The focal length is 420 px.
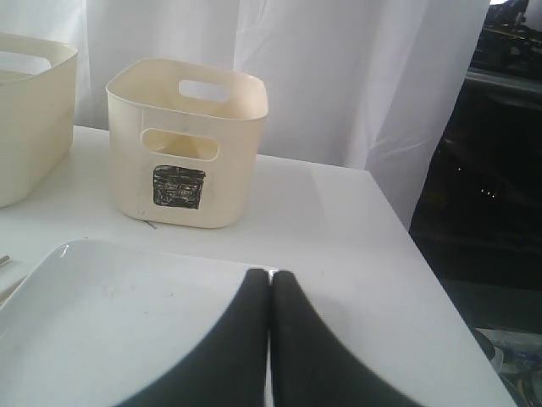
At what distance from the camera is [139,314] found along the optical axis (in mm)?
386

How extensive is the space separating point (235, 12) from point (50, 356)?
0.568 m

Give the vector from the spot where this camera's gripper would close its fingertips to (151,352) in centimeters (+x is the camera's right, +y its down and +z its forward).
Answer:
(-9.8, 10.7, 23.1)

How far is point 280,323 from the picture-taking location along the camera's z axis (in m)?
0.088

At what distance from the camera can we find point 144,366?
0.337m

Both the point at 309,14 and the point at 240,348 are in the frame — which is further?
the point at 309,14

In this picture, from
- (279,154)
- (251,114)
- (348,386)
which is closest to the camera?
(348,386)

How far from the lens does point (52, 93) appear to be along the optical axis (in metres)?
0.511

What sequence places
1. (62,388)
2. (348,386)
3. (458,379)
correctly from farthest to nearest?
(458,379) > (62,388) > (348,386)

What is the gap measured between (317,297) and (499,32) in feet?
5.197

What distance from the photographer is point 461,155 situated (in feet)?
4.955

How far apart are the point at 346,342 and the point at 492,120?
1.310 m

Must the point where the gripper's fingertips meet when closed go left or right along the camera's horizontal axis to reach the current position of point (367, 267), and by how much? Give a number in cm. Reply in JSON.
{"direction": "right", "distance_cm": 12.1}

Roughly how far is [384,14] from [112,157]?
0.516 metres

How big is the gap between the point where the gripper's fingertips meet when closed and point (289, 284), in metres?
0.016

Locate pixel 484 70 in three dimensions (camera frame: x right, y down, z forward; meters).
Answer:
(0.709, -0.377, 1.390)

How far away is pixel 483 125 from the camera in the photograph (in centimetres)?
145.6

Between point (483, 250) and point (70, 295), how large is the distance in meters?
1.530

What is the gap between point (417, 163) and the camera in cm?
84.2

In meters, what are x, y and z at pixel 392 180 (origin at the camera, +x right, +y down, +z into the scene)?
(0.252, -0.010, 0.857)

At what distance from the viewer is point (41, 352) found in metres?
0.332

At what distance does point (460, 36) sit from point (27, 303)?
74.2cm

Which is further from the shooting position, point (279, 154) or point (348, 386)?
point (279, 154)

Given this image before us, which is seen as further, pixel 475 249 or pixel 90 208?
pixel 475 249

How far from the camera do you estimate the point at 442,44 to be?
734mm

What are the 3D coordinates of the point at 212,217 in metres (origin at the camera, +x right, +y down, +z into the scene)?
(-0.070, 0.040, 0.512)

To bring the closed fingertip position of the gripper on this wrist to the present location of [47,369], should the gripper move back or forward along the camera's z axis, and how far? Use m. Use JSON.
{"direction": "forward", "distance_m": 0.200}
